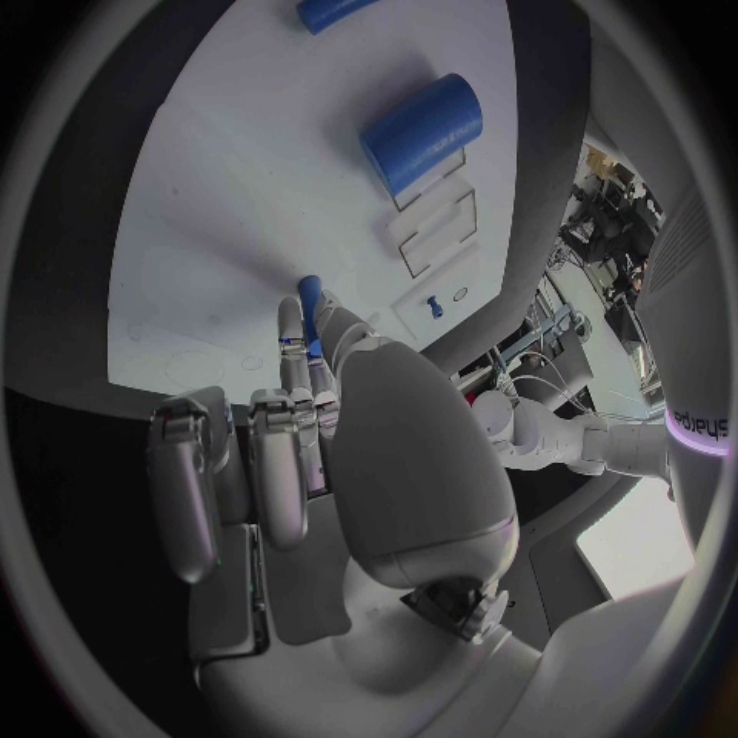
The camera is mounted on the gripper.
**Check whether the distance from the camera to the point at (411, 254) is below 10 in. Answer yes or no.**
yes

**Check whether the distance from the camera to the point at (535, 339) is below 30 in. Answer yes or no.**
no

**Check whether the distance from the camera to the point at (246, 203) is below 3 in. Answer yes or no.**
no

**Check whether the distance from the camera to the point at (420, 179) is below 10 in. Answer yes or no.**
yes

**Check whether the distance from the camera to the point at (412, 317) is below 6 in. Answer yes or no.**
no

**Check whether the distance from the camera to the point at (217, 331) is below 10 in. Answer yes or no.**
yes

